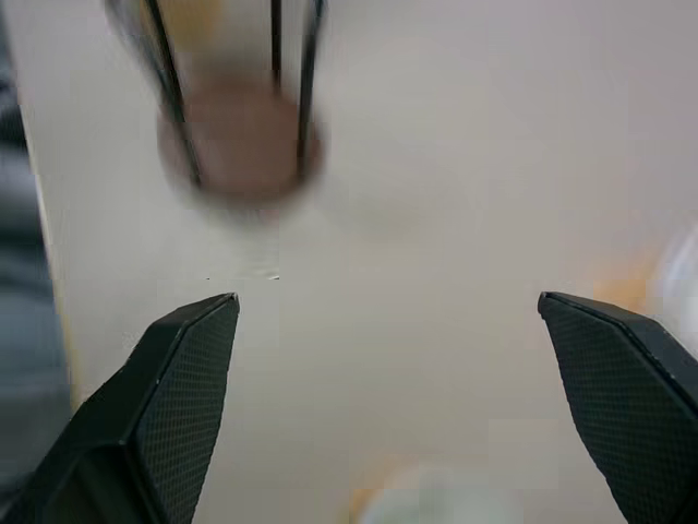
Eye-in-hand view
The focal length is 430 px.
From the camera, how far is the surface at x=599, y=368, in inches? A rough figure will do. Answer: 3 in
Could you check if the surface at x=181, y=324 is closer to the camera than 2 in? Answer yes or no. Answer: no
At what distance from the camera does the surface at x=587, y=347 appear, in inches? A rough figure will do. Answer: 3 in
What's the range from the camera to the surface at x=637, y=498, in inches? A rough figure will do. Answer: 3 in
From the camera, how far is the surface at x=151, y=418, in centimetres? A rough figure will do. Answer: 6 cm
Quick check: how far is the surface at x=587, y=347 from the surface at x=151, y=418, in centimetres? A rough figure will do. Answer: 8 cm
